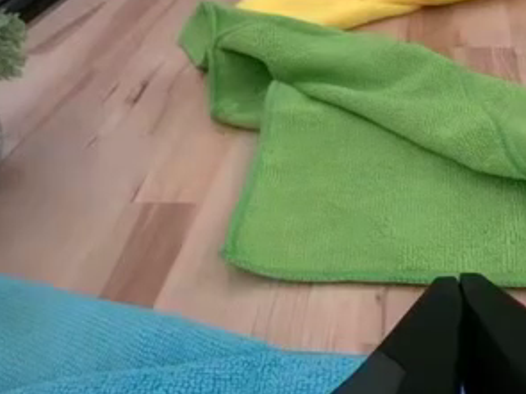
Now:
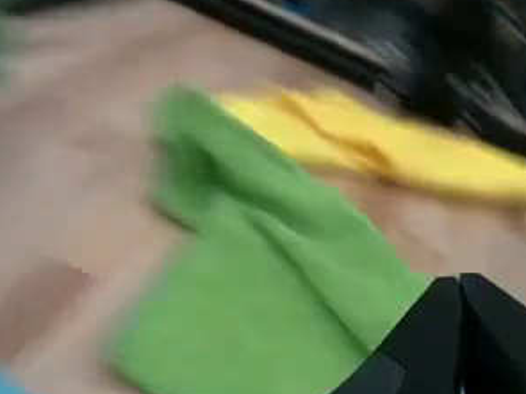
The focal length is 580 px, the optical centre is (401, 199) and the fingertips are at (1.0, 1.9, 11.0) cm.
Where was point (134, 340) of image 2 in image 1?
[244, 241]
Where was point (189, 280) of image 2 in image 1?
[274, 171]
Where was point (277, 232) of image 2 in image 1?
[337, 97]
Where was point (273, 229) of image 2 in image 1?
[332, 95]
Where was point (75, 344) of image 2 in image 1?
[198, 263]
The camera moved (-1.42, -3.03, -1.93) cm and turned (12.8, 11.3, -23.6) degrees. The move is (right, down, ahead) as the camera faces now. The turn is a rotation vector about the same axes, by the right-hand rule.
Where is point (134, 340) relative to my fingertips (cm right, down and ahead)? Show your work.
Match in image 1: (244, 241)
Lens distortion: small
With the camera's turn undone = (244, 241) rotated by (-12.8, -11.3, 23.6) degrees = (76, 280)
Shift in y = 280 − 340 = -60 px
Pixels from centre = 280 − 199 = 81 px
Depth = (focal length × move down − pixels from centre × move ahead) / shift = (580 × (-3.03) − 81 × (-1.93)) / (-60) = (-1757.4 − (-156.33)) / (-60) = -1601.07 / (-60) = 26.7 cm
Right of the camera ≈ -12.4 cm
Down from the camera ≈ 6.6 cm
Offset = (right, down, depth) − fingertips = (-12.4, 6.6, 26.7) − (1.0, 1.9, 11.0) = (-13.4, 4.7, 15.7) cm
Would the fingertips close on that exact spot? no
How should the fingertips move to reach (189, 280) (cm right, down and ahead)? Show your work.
Match in image 1: (274, 171)
Lens distortion: small
With the camera's turn undone = (274, 171) rotated by (-12.8, -11.3, 23.6) degrees = (146, 224)
Shift in y = 224 − 280 = -56 px
Pixels from centre = 224 − 199 = 25 px
Depth = (focal length × move down − pixels from centre × move ahead) / shift = (580 × (-3.03) − 25 × (-1.93)) / (-56) = (-1757.4 − (-48.25)) / (-56) = -1709.15 / (-56) = 30.5 cm
Right of the camera = (x − centre x) × depth / focal length = (189 − 401) × 30.5 / 580 = -11.1 cm
Down from the camera = (y − centre y) × depth / focal length = (280 − 199) × 30.5 / 580 = 4.3 cm
Offset = (right, down, depth) − fingertips = (-11.1, 4.3, 30.5) − (1.0, 1.9, 11.0) = (-12.1, 2.4, 19.5) cm
Would the fingertips close on that exact spot? no
